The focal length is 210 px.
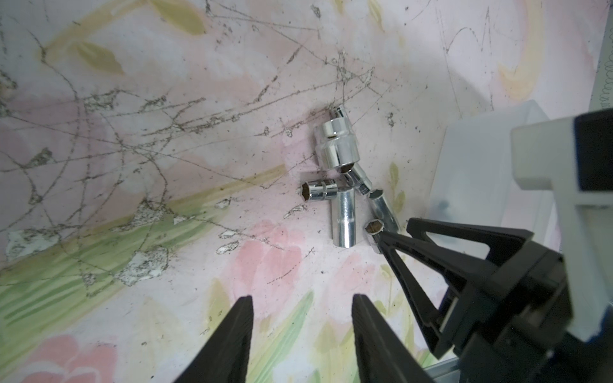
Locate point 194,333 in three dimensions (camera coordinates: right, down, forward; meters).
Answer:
(-0.075, 0.096, 0.149)

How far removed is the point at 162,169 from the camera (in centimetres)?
13.2

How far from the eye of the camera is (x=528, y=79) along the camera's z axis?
0.331m

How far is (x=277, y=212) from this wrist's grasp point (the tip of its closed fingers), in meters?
0.082

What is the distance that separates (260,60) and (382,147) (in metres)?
0.132

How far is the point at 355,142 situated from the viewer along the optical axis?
161 millimetres

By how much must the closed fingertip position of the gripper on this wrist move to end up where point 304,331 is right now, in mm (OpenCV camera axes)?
(2, 70, 96)

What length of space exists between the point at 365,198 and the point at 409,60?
0.137 meters

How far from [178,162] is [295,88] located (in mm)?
97

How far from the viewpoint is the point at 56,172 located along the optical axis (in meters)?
0.111

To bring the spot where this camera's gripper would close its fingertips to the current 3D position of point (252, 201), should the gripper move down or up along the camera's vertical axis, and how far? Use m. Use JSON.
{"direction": "up", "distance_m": 0.040}

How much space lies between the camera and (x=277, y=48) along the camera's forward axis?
15.6cm

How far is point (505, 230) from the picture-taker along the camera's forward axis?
0.495ft

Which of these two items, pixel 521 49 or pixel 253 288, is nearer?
pixel 253 288

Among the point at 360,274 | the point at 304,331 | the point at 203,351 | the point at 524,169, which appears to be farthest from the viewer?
the point at 360,274

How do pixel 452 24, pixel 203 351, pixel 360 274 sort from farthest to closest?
pixel 452 24 → pixel 360 274 → pixel 203 351

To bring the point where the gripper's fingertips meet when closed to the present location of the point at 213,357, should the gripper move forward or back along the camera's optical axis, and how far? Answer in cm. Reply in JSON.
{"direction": "back", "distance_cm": 3.3}

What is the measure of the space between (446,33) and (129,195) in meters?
0.326

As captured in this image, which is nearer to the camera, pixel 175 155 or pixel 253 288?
pixel 175 155

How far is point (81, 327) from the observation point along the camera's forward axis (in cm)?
12.2

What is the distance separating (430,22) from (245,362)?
1.011 ft

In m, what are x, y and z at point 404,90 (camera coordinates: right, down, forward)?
(0.104, -0.091, 0.216)

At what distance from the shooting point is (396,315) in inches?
9.64

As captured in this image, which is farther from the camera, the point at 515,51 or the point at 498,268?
the point at 515,51

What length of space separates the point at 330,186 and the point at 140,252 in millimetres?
132

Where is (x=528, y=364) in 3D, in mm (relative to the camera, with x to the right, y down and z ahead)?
(93, 68, 88)

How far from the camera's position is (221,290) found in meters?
0.155
